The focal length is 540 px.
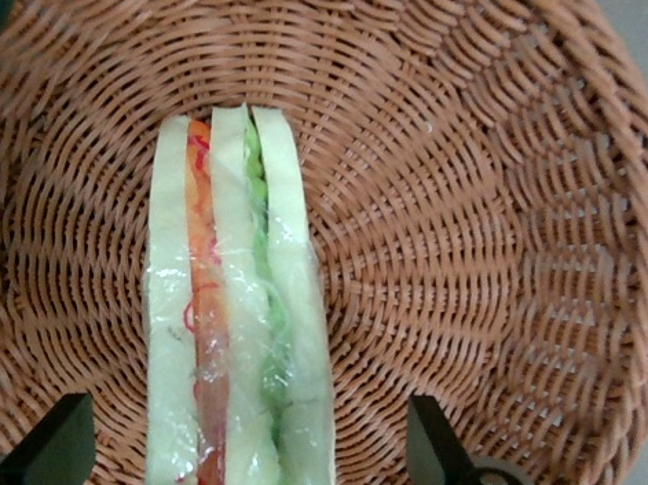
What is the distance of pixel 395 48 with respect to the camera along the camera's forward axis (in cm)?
20.7

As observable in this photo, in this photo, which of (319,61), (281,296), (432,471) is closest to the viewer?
(432,471)

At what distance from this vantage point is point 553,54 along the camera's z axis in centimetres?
17.2

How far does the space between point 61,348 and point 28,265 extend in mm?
38

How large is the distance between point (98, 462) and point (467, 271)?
0.595 feet

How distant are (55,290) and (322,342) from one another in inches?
5.12

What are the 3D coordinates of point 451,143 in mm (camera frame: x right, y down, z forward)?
(50, -39, 213)

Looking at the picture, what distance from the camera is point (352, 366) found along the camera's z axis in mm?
232

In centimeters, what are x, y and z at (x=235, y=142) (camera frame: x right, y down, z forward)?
(-2.9, -3.3, 17.6)

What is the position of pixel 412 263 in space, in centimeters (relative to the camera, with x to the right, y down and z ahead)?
(3.6, 0.8, 22.0)

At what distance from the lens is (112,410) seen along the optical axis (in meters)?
0.23

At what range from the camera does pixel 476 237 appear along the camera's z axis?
0.22 m

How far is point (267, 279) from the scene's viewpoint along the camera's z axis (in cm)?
15.4

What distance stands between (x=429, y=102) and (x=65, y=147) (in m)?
0.15

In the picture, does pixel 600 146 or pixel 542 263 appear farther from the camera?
pixel 542 263

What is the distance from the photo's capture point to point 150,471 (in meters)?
0.13

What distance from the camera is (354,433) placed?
237mm

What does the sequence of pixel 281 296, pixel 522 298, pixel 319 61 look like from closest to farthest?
1. pixel 281 296
2. pixel 319 61
3. pixel 522 298

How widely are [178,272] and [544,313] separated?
0.15 m

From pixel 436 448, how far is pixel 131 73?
17.3cm

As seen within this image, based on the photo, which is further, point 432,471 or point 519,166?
point 519,166

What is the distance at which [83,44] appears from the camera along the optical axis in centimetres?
19.6

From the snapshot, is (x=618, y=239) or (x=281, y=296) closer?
(x=281, y=296)
